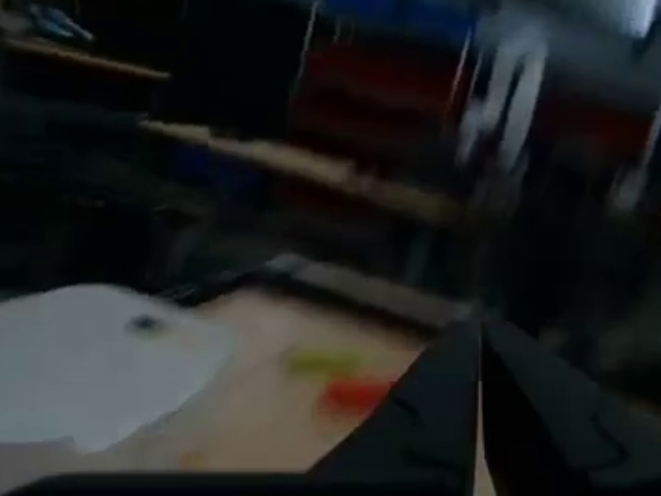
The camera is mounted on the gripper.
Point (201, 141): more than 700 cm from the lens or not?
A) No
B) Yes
A
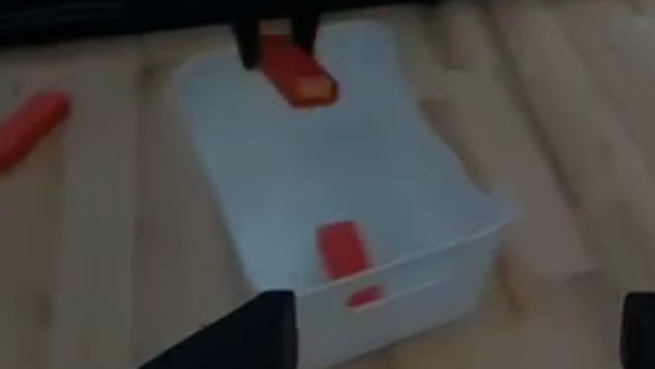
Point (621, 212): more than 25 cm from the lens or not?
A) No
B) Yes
B
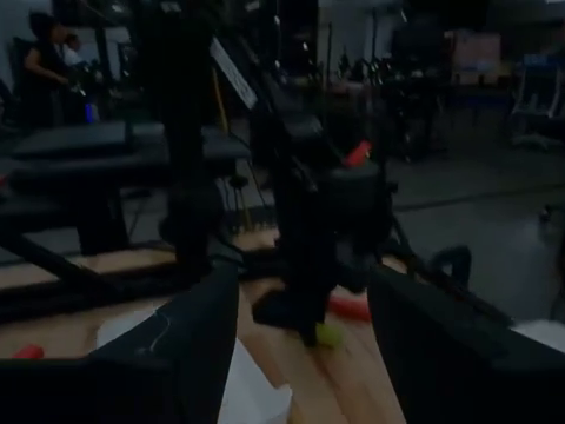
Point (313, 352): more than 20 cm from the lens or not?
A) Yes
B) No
A
